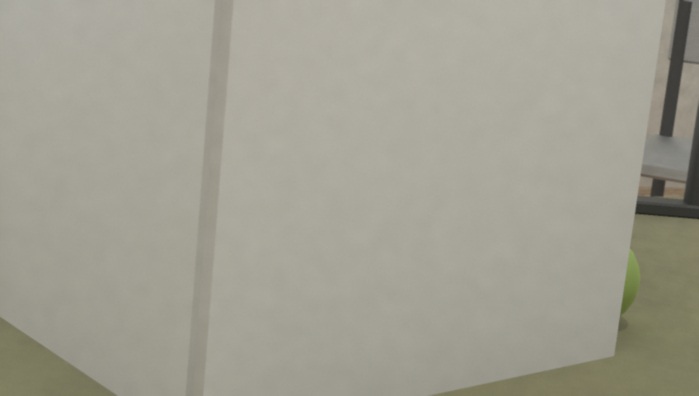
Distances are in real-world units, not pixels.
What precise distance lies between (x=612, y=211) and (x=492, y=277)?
94mm

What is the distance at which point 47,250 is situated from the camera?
651 mm

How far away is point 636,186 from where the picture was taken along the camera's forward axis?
0.715 metres

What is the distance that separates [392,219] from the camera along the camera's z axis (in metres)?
0.601

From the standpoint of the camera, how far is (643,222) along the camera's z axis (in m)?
1.116

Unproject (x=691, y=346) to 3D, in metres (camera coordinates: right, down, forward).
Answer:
(0.205, 0.089, 0.770)

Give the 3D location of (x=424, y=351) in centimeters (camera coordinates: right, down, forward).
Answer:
(3.7, 7.6, 63.5)

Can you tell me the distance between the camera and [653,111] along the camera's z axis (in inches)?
185.19

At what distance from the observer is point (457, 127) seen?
615mm

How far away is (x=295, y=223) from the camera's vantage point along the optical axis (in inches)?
22.22

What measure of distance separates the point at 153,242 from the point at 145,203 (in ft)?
0.060

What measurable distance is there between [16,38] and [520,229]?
0.913 feet

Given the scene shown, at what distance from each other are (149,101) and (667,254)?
55.8cm

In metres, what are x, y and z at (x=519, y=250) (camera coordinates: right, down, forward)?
(0.088, 0.027, 0.664)

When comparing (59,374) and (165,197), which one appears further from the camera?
(59,374)

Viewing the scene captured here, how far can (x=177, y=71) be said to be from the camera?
1.795 feet

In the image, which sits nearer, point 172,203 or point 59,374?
point 172,203

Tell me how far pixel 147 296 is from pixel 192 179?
0.221 ft

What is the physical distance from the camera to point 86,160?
0.614 m

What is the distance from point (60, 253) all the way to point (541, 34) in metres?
0.264
